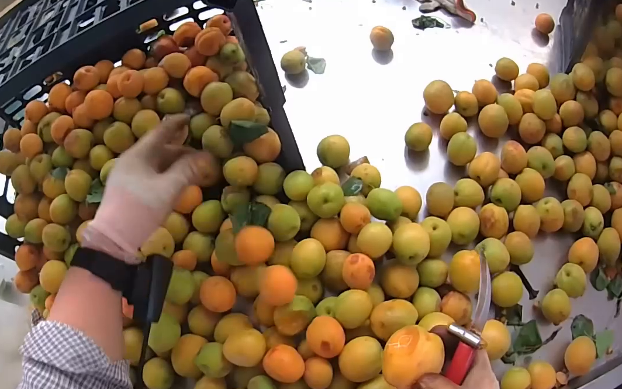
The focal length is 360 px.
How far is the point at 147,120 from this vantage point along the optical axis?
449 mm

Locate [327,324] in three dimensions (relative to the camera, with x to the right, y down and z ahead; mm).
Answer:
(20, 128, 343)

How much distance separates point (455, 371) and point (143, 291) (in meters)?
0.292

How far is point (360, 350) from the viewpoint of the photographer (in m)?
0.337

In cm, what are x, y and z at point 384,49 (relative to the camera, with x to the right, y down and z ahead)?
(14.3, -26.1, 61.0)

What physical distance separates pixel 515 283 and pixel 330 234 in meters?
0.243

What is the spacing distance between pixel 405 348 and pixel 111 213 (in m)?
0.280

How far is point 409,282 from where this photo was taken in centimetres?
39.7

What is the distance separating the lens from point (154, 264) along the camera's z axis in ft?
1.066

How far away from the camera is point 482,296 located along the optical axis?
0.861ft

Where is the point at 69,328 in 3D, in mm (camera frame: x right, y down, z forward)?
(-198, 110, 234)

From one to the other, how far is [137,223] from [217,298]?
0.485ft

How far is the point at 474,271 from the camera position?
0.368 m

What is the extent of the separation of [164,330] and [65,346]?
0.541 feet

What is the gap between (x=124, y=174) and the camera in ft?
1.009

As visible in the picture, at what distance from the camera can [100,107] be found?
17.01 inches

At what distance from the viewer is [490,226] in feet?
1.361
